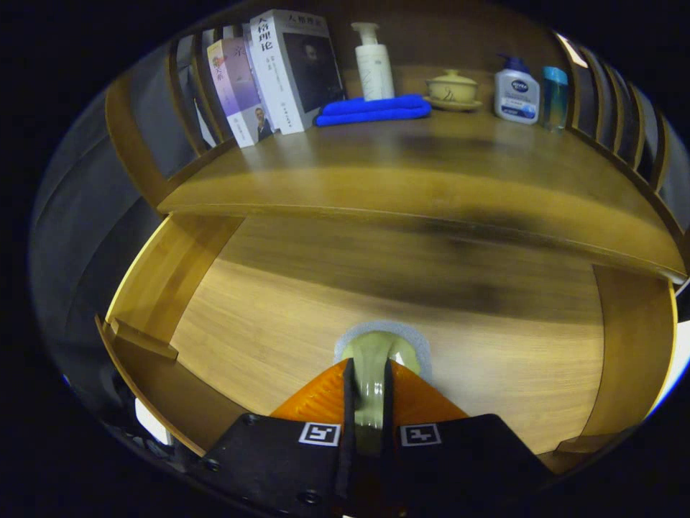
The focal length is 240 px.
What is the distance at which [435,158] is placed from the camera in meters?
0.142

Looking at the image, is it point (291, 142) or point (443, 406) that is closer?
point (443, 406)

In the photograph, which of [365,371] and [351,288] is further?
[351,288]

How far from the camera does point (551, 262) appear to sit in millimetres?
179

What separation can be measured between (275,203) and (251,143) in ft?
0.661

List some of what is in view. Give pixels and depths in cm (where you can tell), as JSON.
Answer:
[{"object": "blue bottle", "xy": [555, 97]}, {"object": "countertop stand books", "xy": [274, 75]}, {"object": "white lotion bottle", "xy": [517, 92]}, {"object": "lidded yellow bowl", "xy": [453, 88]}, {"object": "wooden drawer", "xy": [282, 303], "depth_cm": 22.2}, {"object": "folded blue cloth", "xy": [373, 108], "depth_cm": 21.9}]

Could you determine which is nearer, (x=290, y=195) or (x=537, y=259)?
(x=290, y=195)

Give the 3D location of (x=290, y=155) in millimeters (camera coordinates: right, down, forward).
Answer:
(-53, -111, 198)

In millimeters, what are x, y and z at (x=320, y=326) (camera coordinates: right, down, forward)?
(-22, 67, 197)

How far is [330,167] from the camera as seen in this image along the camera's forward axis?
15.9 centimetres

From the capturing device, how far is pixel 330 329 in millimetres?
194

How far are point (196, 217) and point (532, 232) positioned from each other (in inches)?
12.96

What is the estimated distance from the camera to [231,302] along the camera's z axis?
237mm

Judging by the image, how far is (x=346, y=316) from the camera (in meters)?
0.198

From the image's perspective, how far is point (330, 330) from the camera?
19.3cm

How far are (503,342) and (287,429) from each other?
174mm

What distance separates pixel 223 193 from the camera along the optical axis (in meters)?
0.178

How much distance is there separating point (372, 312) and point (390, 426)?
0.431ft
